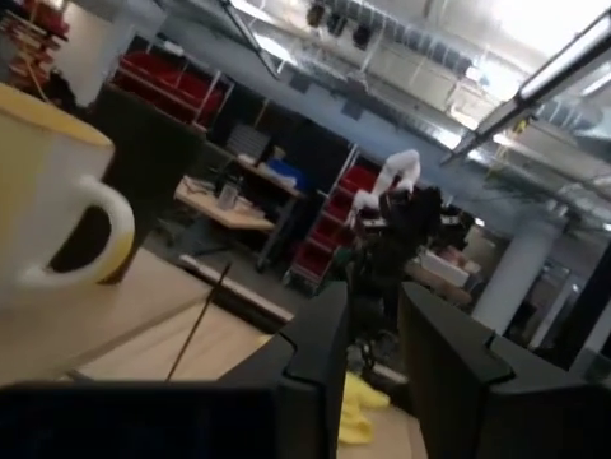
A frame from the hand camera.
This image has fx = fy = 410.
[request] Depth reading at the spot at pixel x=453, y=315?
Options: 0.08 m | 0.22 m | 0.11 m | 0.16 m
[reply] 0.08 m
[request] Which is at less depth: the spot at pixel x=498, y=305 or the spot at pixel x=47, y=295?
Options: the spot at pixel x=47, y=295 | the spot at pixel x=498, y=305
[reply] the spot at pixel x=47, y=295
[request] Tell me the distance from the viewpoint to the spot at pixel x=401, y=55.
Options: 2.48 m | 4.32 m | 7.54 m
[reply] 4.32 m
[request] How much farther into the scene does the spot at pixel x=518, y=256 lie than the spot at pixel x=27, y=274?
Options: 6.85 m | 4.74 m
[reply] 4.74 m
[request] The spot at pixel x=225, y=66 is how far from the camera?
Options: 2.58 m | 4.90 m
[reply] 4.90 m
